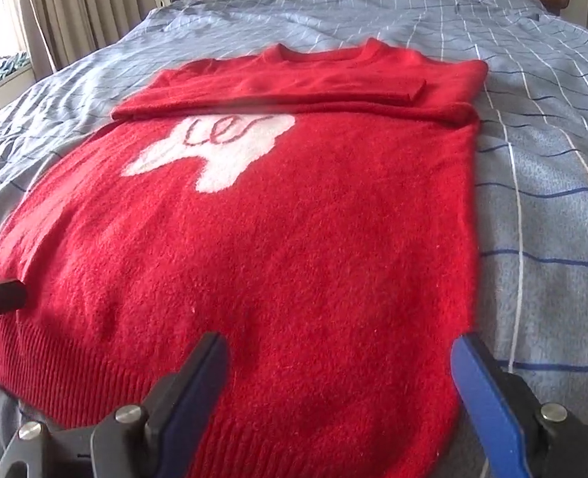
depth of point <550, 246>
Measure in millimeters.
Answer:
The depth is 143 mm.
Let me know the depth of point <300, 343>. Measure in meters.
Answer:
Depth: 0.139 m.
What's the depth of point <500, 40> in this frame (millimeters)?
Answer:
484 mm, roughly.
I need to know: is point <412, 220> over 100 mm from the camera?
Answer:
Yes
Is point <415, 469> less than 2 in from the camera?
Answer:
No
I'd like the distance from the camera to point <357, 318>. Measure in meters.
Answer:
That's 0.138 m.
